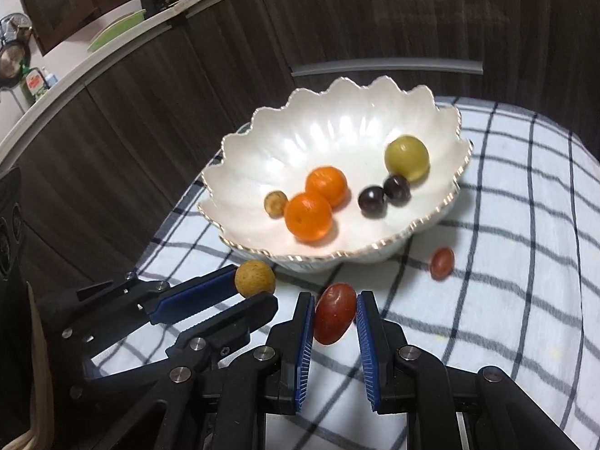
Prompt: Which side of centre, right or left, is the only one the part of the black-and-white checked cloth at <538, 297> is present in?
Response: Right.

Prompt: Cropping away the half of the image with the part of the black-and-white checked cloth at <538, 297>, which half would be kept, right or left?
Response: Left.

